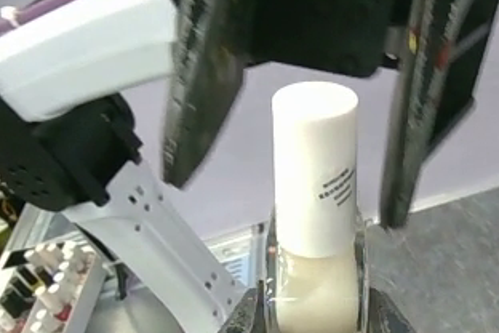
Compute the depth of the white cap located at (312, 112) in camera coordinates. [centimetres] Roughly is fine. 11 cm
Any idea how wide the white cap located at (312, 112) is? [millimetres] 15 mm
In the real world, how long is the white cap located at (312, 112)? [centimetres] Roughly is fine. 3 cm
